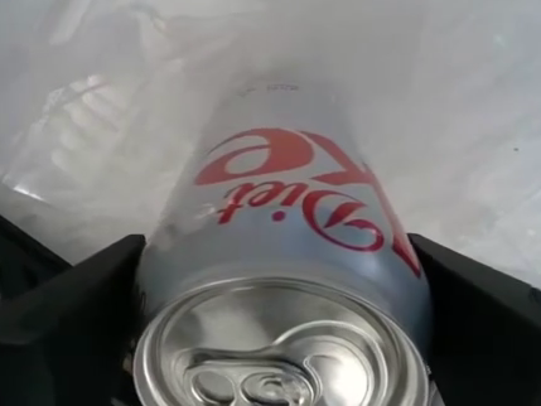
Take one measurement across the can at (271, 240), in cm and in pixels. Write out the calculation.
Actual size: about 5.4 cm
Opposite edges: (149, 240), (409, 240)
Apparent size = 409 - 149 = 260 px
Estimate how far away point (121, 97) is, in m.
0.19
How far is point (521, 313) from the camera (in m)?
0.06
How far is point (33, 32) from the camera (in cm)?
17.7
